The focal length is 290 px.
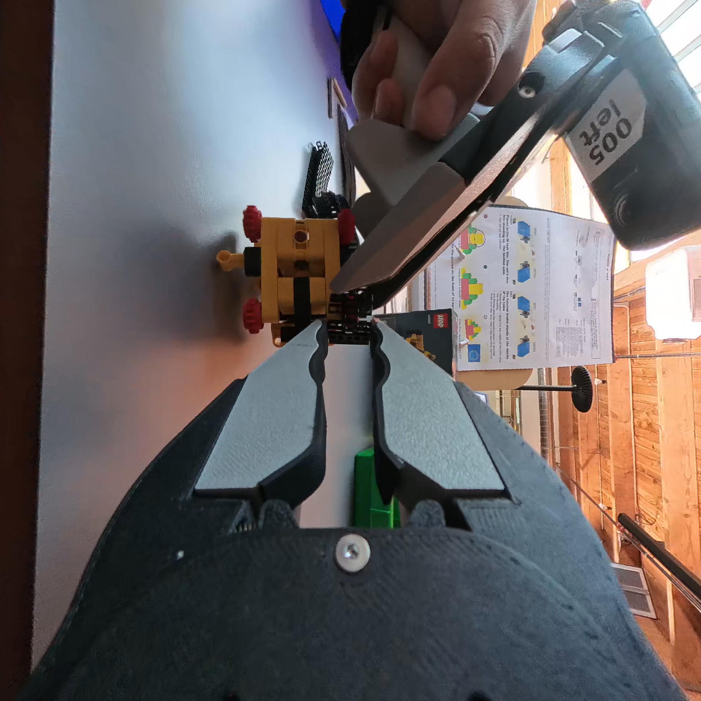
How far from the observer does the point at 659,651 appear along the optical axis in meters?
3.621

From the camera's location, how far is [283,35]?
225 millimetres

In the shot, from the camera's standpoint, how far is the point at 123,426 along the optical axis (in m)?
0.112

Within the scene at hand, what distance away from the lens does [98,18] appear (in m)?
0.106

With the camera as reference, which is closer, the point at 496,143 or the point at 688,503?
the point at 496,143

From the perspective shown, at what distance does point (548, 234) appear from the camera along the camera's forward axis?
536 millimetres

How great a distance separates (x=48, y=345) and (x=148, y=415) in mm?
42

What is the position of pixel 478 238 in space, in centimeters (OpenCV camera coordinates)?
(22.2, -19.5, 51.0)

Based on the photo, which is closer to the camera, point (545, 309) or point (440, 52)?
point (440, 52)

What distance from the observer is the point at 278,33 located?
21.9 centimetres

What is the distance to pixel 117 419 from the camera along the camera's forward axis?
0.110m

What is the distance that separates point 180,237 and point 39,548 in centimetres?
12.3

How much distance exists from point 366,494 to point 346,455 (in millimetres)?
56

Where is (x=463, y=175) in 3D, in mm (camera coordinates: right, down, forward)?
(43, -66, 112)

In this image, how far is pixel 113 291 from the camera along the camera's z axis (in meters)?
0.109

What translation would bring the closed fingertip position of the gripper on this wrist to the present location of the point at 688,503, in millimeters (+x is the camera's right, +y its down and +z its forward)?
(3900, 1779, 3245)

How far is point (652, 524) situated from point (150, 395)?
21.044ft

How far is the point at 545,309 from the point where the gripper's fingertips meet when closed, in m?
0.530

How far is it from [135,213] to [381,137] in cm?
10.8

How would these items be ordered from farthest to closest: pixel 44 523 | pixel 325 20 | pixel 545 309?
pixel 545 309
pixel 325 20
pixel 44 523

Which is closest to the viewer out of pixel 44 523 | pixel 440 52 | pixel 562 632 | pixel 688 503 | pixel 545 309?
pixel 562 632

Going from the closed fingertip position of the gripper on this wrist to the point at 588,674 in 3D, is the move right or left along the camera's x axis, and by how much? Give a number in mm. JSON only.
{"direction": "right", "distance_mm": 31}

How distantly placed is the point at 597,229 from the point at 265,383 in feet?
2.474

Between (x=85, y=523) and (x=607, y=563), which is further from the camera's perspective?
(x=85, y=523)

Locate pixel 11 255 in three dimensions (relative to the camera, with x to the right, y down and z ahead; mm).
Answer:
(-101, -28, 87)

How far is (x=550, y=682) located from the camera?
0.038m

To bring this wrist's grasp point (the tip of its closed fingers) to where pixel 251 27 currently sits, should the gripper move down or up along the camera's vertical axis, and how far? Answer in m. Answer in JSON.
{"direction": "up", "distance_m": 0.194}
